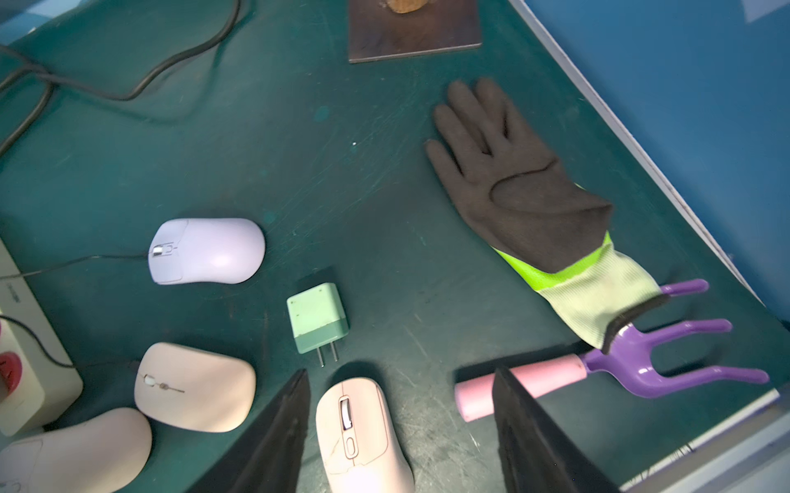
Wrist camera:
the pale green charger block seen at <319, 324> span across = 4.6 cm.
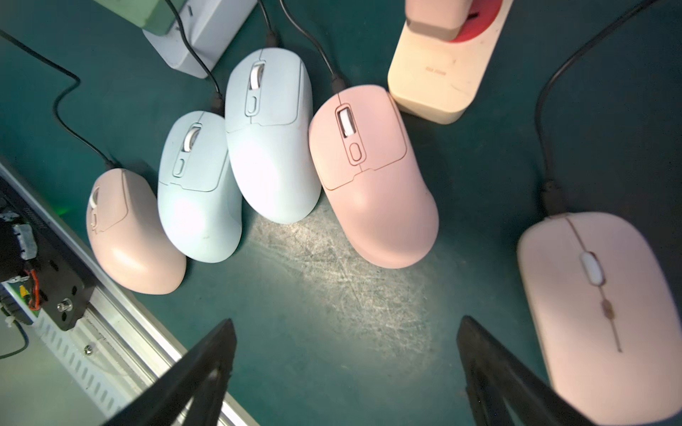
the pale pink plastic wireless mouse seen at <382, 201> span across = 5.4 cm.
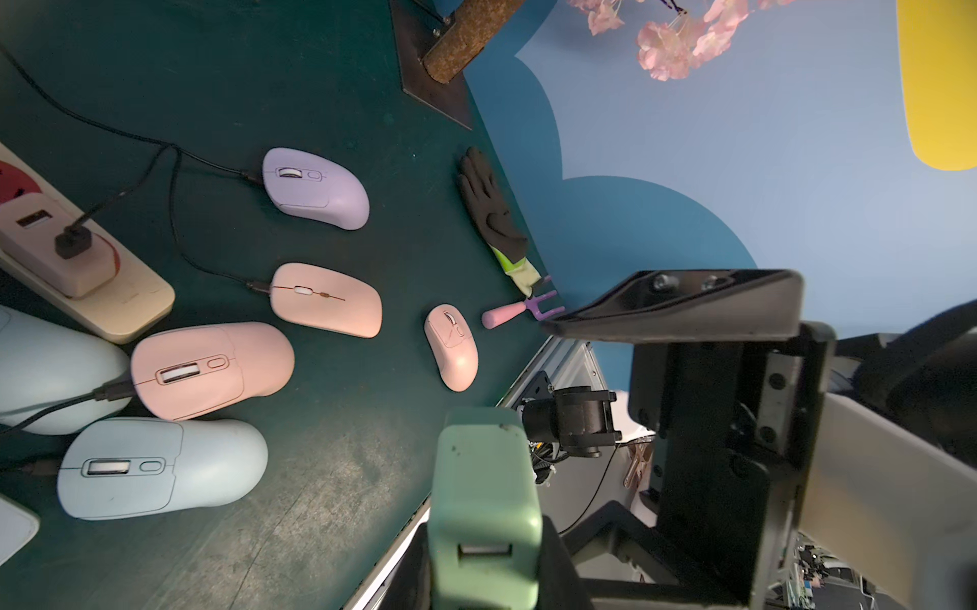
the pink mouse seen at <198, 367> span across = 5.6 cm.
